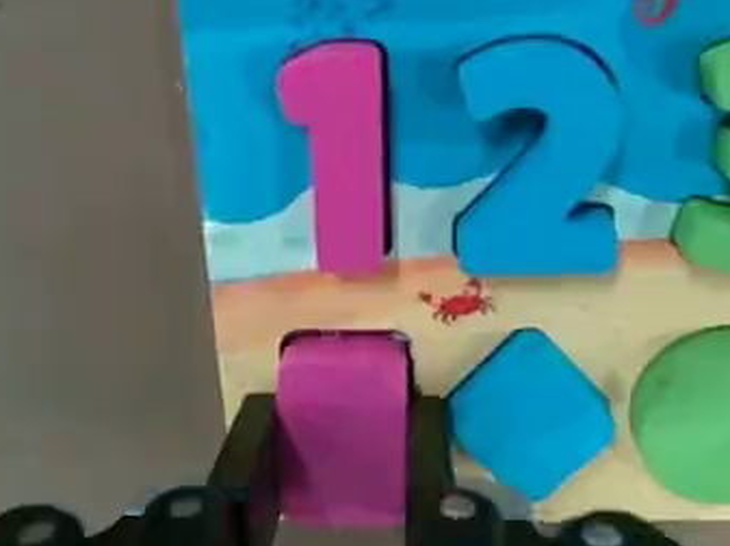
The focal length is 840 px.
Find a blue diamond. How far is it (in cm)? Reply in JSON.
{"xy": [536, 410], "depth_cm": 14.5}
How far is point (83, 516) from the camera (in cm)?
17.3
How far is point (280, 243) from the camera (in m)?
0.142
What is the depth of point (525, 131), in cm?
13.4
